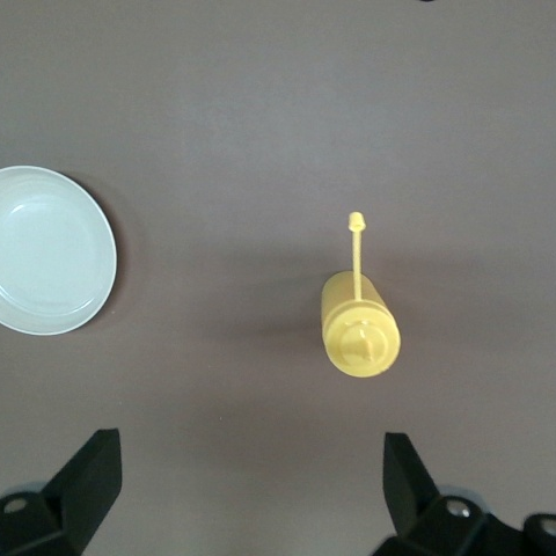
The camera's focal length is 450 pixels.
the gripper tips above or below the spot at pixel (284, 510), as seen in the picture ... Above.
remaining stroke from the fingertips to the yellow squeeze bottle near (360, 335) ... 20.0 cm.
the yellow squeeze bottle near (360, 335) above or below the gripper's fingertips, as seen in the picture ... Above.
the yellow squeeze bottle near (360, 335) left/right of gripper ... Right.
